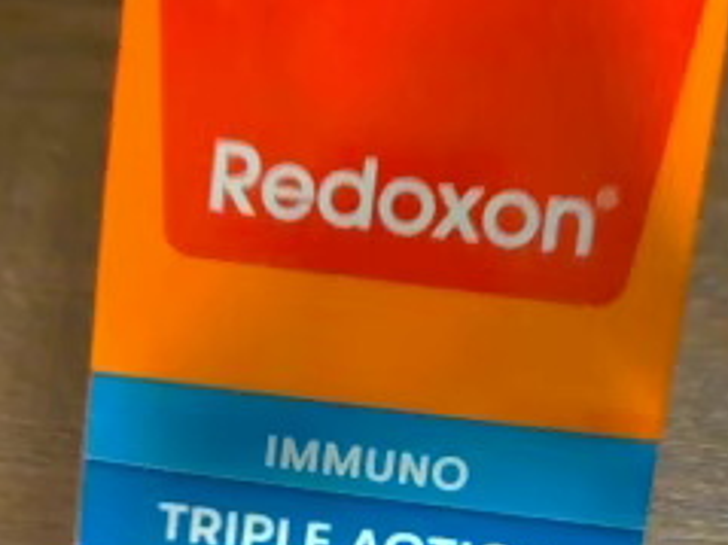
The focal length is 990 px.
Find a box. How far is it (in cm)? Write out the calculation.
Location: (415, 86)
Edges: (91, 378), (662, 431)
Size in pixels = sqrt((662 - 91)^2 + (431 - 378)^2) = 573 px
Real size: about 6.6 cm
Depth = focal length * real size / size in pixels = 990 * 6.6 / 573 = 11.4 cm
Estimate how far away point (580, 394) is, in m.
0.114
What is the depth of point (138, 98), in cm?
11.3
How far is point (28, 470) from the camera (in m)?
0.162
